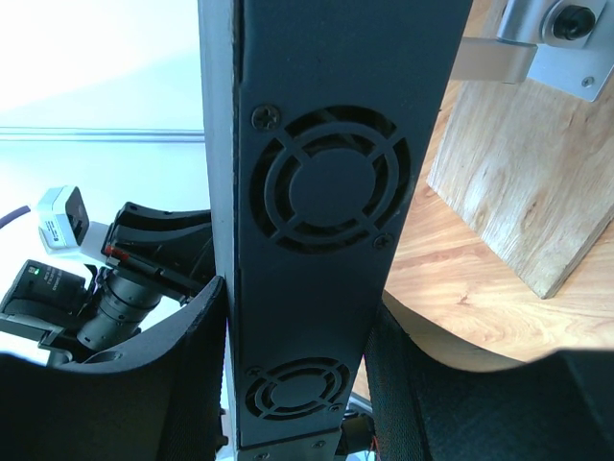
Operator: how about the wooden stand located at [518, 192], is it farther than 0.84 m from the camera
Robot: no
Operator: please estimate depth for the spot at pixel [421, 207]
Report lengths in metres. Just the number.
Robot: 0.555
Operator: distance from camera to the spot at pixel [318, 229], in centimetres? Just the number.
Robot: 8.7
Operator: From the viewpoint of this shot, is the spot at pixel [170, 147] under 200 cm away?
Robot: yes
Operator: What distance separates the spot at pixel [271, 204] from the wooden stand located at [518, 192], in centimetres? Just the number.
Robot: 37.0
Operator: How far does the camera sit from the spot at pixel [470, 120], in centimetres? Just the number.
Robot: 42.9
